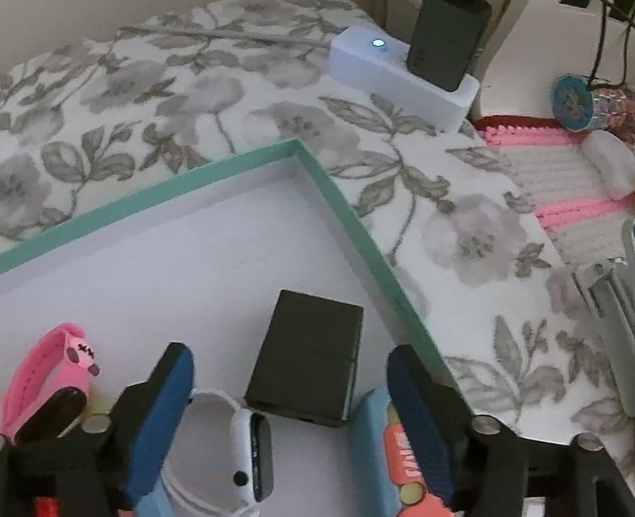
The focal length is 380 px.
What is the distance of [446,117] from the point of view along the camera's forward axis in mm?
255

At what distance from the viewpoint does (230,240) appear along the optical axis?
0.202 metres

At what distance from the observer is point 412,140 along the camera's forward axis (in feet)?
0.833

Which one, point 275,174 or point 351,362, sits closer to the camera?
point 351,362

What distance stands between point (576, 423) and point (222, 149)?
279mm

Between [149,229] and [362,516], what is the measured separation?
7.34 inches

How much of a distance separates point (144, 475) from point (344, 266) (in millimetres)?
151

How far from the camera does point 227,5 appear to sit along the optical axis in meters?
0.333

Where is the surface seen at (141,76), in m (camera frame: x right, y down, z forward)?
(-0.146, -0.153, 0.268)

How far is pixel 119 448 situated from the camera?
65mm

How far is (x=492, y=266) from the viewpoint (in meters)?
0.212

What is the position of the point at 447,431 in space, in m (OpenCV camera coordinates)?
(0.029, 0.038, 0.074)

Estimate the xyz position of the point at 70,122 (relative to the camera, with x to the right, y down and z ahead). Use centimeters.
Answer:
(-19.4, -10.7, 24.0)

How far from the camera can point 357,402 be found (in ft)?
0.555

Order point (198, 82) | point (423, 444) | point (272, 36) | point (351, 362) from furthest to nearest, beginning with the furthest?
point (272, 36)
point (198, 82)
point (351, 362)
point (423, 444)

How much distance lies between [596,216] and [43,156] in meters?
0.441

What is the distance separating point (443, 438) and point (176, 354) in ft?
0.239

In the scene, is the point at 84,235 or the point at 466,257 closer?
the point at 84,235

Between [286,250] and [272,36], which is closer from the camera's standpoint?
[286,250]

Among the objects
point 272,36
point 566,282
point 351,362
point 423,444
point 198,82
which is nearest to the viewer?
point 423,444

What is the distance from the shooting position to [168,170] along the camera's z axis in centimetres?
22.6

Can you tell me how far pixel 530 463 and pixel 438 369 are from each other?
0.296 ft

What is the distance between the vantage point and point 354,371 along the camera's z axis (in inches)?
5.83
